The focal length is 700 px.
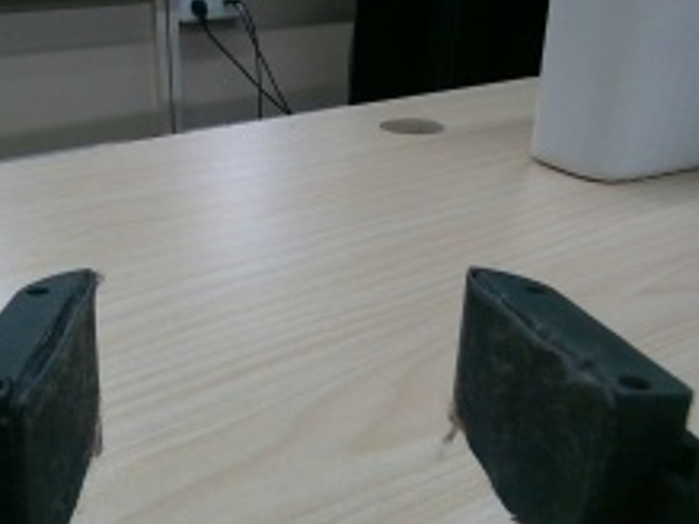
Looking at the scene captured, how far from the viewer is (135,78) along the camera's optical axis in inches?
62.57

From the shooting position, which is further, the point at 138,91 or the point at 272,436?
the point at 138,91

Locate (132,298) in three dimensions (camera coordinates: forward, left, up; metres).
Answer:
(0.271, 0.088, -0.015)

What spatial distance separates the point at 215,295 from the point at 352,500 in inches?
4.79

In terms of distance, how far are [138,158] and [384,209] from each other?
17.5 cm

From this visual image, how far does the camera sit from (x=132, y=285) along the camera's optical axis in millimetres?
283

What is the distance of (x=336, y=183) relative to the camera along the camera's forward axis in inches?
16.32

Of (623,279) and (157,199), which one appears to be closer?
(623,279)

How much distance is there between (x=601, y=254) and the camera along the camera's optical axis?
13.34 inches

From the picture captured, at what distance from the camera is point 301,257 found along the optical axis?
1.038 feet

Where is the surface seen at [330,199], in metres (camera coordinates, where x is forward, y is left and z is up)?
(0.388, 0.012, 0.034)

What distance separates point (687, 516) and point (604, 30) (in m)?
0.38

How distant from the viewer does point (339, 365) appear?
240 mm

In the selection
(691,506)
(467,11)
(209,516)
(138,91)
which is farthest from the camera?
(138,91)

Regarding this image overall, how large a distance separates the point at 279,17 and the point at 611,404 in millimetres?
1808

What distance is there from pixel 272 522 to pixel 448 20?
1.45 meters

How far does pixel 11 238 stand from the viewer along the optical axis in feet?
1.04

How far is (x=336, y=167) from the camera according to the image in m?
0.44

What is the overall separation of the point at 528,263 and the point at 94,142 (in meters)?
1.46

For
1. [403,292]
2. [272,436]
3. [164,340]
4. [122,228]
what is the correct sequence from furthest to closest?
[122,228] > [403,292] > [164,340] > [272,436]

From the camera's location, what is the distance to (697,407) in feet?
0.77

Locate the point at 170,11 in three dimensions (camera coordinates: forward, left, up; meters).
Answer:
(1.571, 0.416, 0.584)

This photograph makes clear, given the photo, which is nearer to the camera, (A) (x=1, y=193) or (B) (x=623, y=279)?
(B) (x=623, y=279)
